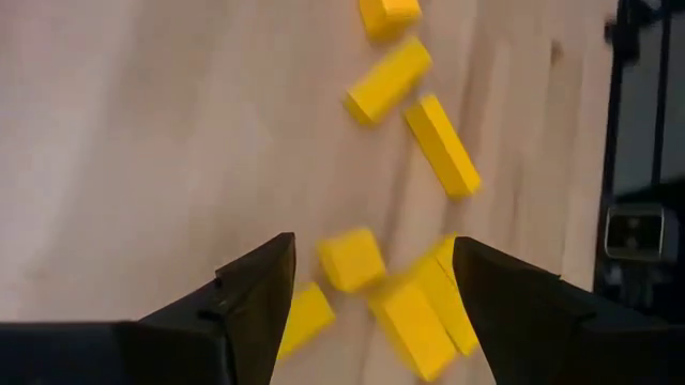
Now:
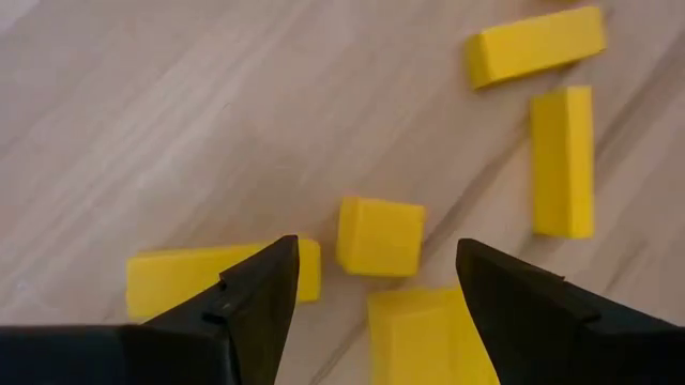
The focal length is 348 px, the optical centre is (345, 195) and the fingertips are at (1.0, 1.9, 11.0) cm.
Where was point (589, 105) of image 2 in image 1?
[439, 107]
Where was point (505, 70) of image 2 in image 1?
[374, 108]
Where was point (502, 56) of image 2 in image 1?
[369, 101]
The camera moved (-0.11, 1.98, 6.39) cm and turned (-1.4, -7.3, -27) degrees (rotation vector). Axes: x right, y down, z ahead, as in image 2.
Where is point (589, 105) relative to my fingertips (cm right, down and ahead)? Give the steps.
In image 1: (439, 107)
Lens distortion: small
Corrected for the turn = (439, 107) rotated by (1.4, 7.3, 27) degrees = (522, 159)
Parallax in x = 522 - 589 = -67 px
Pixels from centre = 522 - 345 = 177 px
Depth = (focal length × move right - pixels from centre × move ahead) / parallax = (348 × (-0.11) - 177 × 6.39) / (-67) = (-38.28 - 1131.03) / (-67) = -1169.31 / (-67) = 17.5 cm
Right of the camera = (x - centre x) × depth / focal length = (589 - 345) × 17.5 / 348 = 12.3 cm
Down from the camera = (y - centre y) × depth / focal length = (105 - 195) × 17.5 / 348 = -4.5 cm
Offset = (right, down, depth) - fingertips = (12.3, -4.5, 17.5) - (1.0, 1.9, 11.0) = (11.3, -6.4, 6.5) cm
Is that point where the fingertips would close? no
